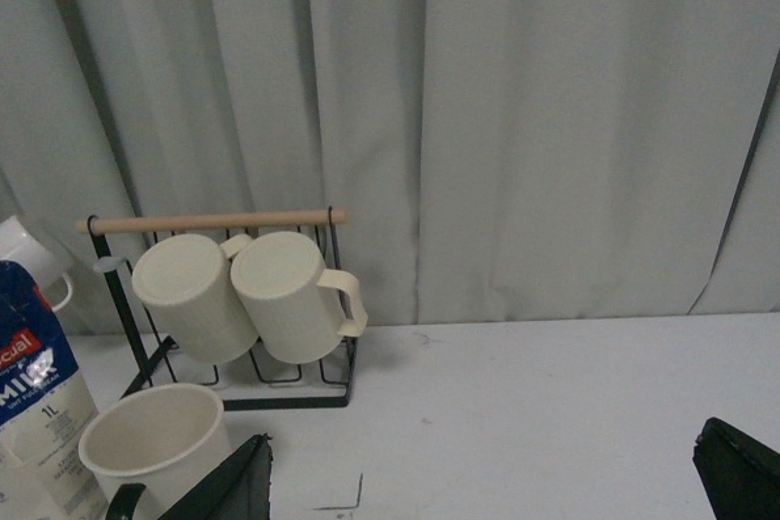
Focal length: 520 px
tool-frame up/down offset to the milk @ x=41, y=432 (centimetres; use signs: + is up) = -16.7
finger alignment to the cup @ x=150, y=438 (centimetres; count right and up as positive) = (-21.8, -21.0)
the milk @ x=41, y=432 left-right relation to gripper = left
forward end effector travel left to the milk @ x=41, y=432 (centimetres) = 18.3
